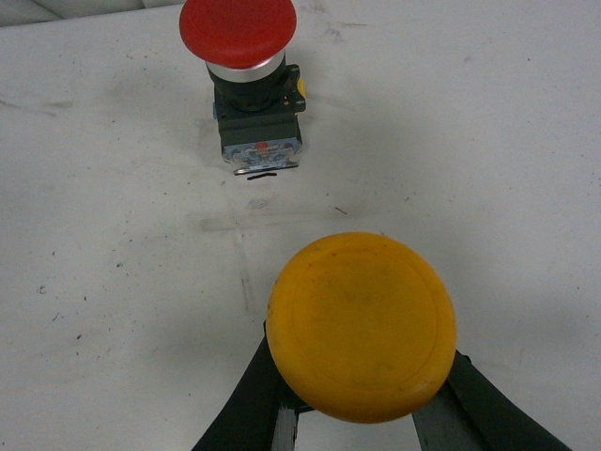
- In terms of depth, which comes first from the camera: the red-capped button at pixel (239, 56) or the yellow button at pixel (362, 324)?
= yellow button
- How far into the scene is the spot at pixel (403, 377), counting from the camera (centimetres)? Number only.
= 6.3
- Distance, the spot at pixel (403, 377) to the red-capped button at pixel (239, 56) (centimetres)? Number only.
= 10.7
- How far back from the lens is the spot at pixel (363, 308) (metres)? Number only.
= 0.068
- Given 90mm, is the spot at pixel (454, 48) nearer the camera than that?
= no
